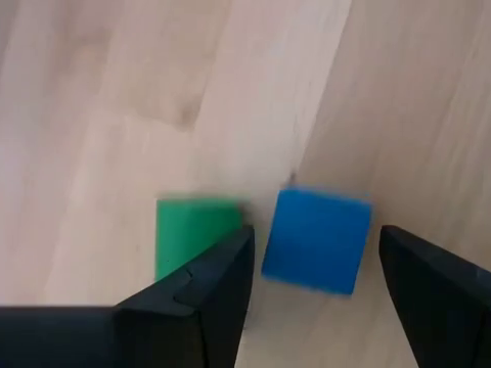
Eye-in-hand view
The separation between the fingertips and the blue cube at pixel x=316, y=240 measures 9 mm.
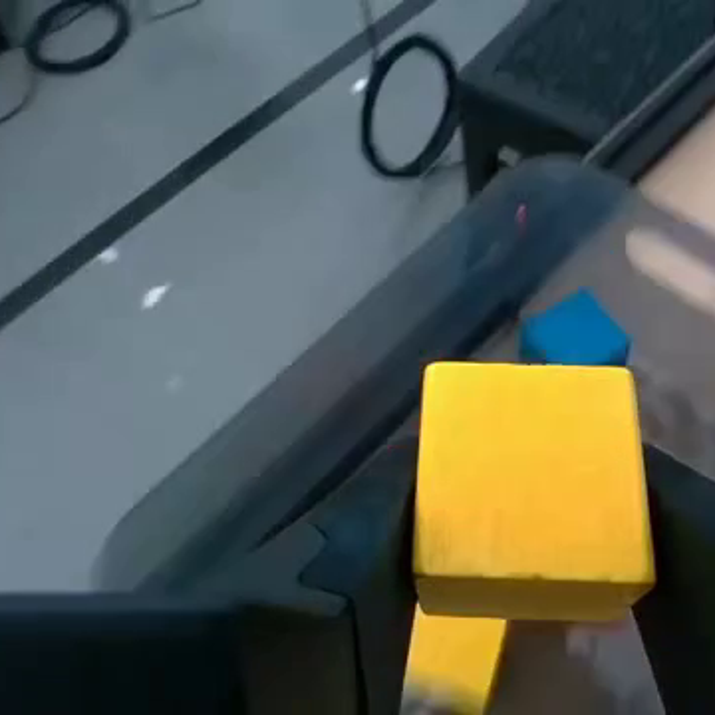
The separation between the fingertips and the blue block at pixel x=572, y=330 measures 136 mm.
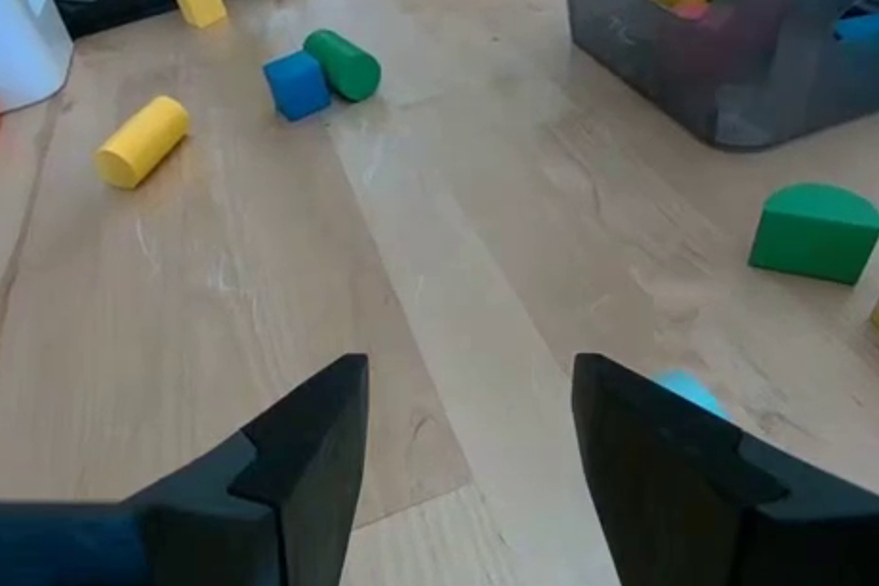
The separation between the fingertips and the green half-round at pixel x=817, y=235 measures 188 mm.
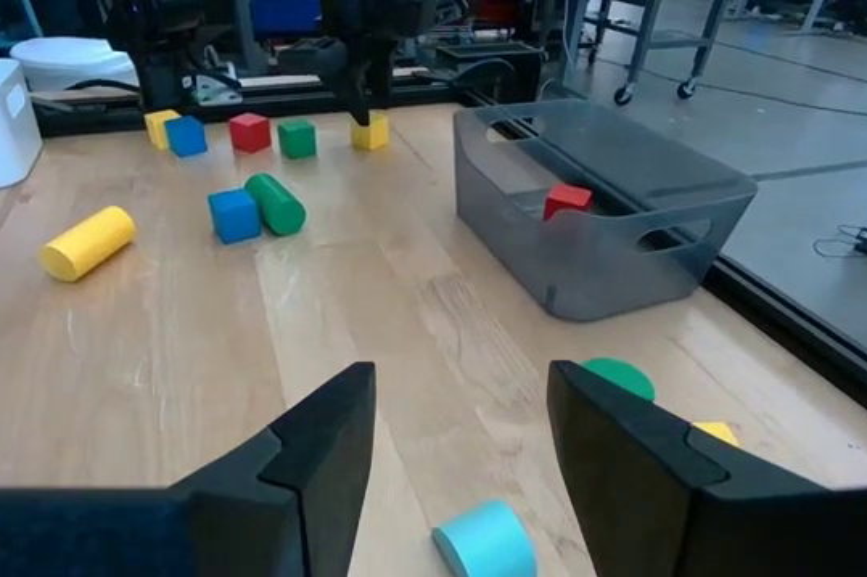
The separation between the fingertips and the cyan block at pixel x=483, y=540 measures 124 mm.
